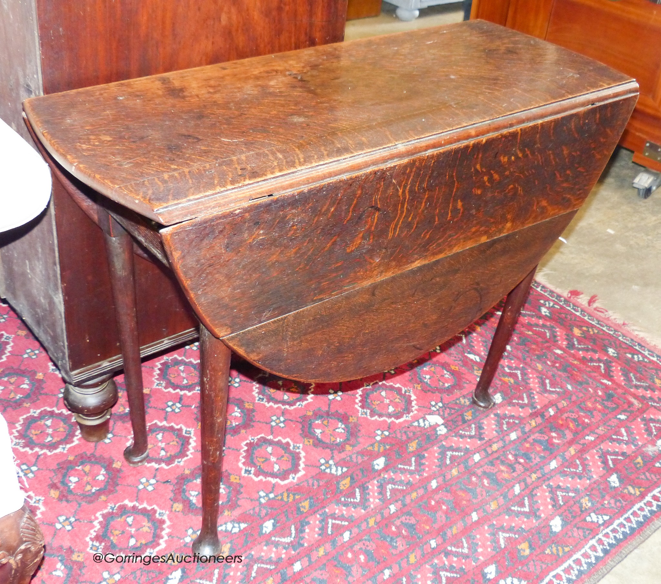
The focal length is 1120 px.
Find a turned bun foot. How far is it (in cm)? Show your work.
Pixel: (92, 406)
Opposite edges: (92, 379), (92, 441)
Size in pixels = 441 - 379 = 62 px
Real size ≈ 13.6 cm
Depth = focal length · real size / size in pixels = 1120 · 13.6 / 62 = 245.7 cm
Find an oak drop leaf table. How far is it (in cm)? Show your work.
Pixel: (338, 196)
Opposite edges: (107, 247), (621, 131)
Size in pixels = √((621 - 107)² + (247 - 131)²) = 527 px
Real size ≈ 98.2 cm
Depth = focal length · real size / size in pixels = 1120 · 98.2 / 527 = 208.7 cm
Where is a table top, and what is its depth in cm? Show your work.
Pixel: (306, 113)
Opposite edges: (56, 155), (625, 76)
Size in pixels = √((625 - 56)² + (155 - 76)²) = 574 px
Real size ≈ 105.7 cm
Depth = focal length · real size / size in pixels = 1120 · 105.7 / 574 = 206.2 cm
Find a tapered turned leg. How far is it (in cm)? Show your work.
Pixel: (127, 334)
Opposite edges: (111, 218), (139, 464)
Size in pixels = √((139 - 111)² + (464 - 218)²) = 248 px
Real size ≈ 50.4 cm
Depth = focal length · real size / size in pixels = 1120 · 50.4 / 248 = 227.6 cm
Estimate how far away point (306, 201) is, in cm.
190.4
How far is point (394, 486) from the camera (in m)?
2.528
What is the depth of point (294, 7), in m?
2.377
